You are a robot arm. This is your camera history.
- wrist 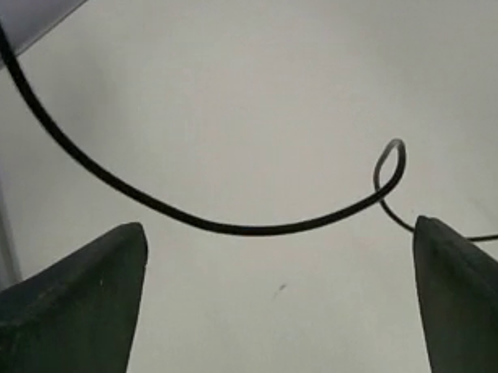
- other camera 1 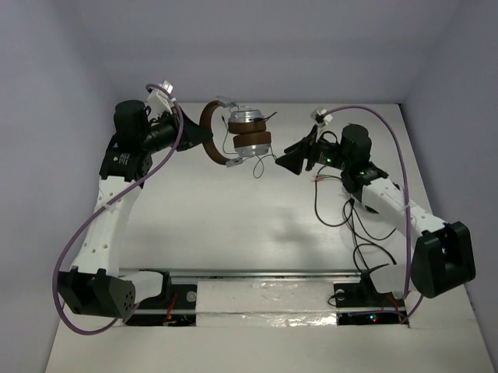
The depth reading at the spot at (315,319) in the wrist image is 40.5 cm.
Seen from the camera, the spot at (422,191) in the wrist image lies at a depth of 40.6 cm.
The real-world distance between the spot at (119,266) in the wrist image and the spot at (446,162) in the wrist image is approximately 31.7 cm.
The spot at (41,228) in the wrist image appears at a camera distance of 57.0 cm.
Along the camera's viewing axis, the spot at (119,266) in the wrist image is 13.1 cm out.
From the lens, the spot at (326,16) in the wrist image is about 51.7 cm away.
